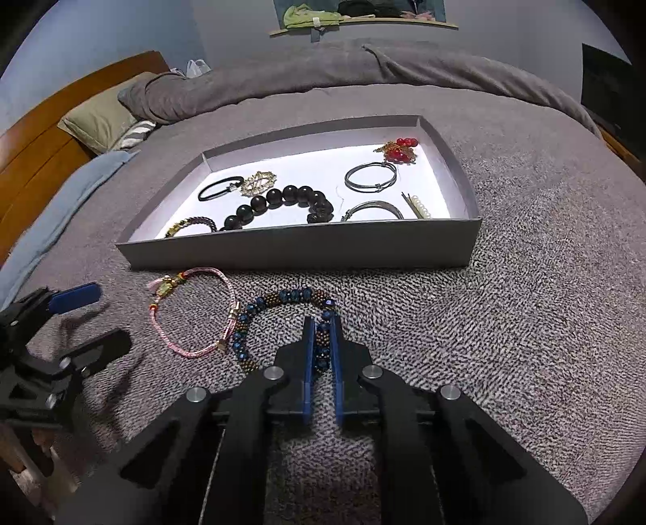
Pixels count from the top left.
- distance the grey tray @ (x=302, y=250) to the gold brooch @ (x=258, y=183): 14.7 centimetres
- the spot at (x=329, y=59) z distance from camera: 55.2 centimetres
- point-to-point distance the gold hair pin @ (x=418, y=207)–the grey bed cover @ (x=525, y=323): 11.0 centimetres
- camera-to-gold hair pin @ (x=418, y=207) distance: 16.8 centimetres
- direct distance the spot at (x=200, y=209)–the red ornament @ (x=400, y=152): 21.8 centimetres
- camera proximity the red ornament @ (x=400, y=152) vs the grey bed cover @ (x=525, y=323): the grey bed cover
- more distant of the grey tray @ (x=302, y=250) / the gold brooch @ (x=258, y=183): the gold brooch
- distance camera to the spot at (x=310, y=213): 19.4 centimetres
